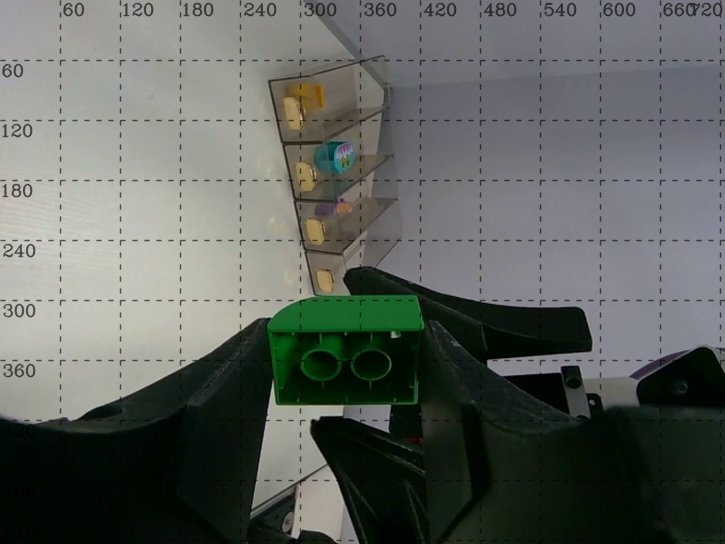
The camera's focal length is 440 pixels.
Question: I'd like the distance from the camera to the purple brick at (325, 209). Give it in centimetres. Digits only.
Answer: 59.9

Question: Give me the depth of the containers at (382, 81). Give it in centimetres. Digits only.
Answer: 80.2

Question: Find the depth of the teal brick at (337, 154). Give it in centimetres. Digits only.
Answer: 63.8

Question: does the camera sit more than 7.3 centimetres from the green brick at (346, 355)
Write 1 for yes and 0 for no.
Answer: 1

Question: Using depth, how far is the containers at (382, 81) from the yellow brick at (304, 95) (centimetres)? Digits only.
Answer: 31.7

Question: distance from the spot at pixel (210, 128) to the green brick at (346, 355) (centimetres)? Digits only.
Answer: 41.1

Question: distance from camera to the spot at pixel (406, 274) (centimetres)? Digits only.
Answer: 84.8

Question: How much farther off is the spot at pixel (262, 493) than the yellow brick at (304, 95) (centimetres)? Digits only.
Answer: 9.1

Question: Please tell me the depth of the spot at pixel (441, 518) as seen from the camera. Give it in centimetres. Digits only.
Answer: 8.9

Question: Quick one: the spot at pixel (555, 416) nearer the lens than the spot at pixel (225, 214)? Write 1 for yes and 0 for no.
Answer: 1

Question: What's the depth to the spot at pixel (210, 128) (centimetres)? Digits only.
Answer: 46.9

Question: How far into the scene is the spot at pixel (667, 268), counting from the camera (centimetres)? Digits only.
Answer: 67.0

